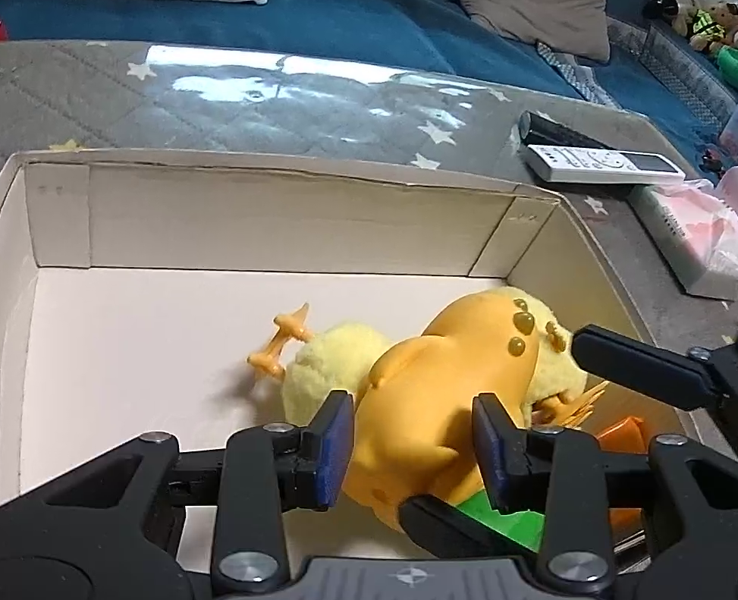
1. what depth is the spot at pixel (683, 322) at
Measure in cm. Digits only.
38.9
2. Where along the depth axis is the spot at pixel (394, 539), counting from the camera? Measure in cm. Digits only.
21.8
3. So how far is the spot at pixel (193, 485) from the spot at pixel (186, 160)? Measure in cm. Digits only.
17.0
